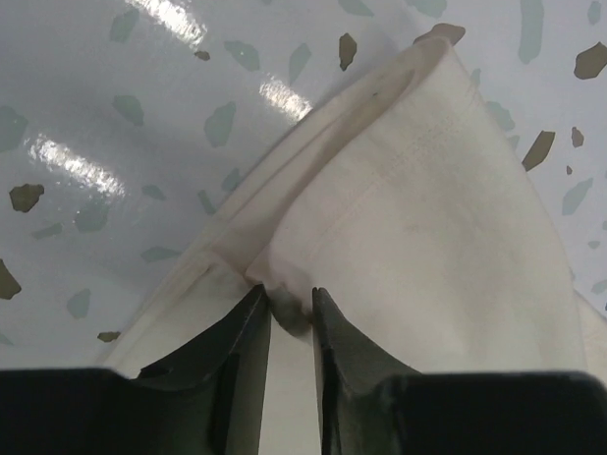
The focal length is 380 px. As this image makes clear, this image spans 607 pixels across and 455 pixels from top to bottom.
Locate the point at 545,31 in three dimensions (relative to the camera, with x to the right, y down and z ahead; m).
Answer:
(0.102, -0.082, 0.158)

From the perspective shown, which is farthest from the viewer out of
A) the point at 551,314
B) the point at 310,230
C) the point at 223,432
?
the point at 551,314

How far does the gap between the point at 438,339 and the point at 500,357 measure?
44 mm

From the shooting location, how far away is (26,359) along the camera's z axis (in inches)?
6.03

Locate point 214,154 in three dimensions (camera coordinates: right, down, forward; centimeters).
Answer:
(-3.3, -2.7, 14.4)

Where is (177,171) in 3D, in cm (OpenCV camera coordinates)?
(-4.7, -2.1, 14.3)

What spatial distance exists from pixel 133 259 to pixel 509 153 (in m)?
0.164

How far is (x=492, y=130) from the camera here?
6.28 inches

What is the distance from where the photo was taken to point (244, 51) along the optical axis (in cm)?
13.5

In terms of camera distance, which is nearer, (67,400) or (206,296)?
(67,400)

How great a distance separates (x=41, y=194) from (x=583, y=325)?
0.913 feet

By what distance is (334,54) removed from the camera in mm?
142

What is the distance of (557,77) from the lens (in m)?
0.166

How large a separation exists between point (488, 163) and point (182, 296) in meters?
0.142

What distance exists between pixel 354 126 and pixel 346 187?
0.024 metres

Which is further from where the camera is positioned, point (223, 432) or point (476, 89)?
point (476, 89)

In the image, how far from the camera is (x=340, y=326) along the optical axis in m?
0.101

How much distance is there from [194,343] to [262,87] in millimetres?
94

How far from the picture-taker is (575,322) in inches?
8.28

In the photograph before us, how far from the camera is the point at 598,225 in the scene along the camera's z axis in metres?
0.201

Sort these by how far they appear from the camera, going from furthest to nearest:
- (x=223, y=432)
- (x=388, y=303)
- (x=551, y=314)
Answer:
(x=551, y=314) → (x=388, y=303) → (x=223, y=432)

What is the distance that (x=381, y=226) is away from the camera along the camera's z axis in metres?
0.167
